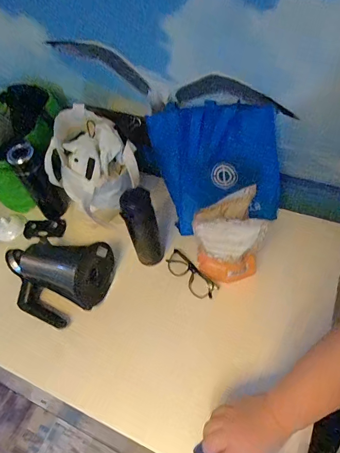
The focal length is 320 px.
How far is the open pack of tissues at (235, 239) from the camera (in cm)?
67.7
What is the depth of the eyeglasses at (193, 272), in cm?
75.7
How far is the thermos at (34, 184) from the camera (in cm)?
78.9
